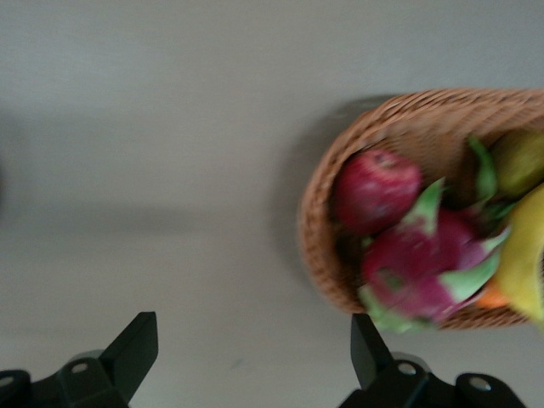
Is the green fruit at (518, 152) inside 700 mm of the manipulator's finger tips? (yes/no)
Yes
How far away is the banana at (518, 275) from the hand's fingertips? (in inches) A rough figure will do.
~11 in
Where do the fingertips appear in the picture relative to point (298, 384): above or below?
Above
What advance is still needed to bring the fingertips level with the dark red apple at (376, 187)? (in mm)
~126 mm
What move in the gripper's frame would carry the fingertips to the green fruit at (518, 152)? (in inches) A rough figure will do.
Right by 10 in, up by 4 in and forward by 6 in
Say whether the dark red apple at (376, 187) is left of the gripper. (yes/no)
No
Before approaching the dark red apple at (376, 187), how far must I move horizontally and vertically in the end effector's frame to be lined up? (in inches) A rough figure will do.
Right by 4 in and up by 3 in
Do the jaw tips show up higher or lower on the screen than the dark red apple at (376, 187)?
Lower
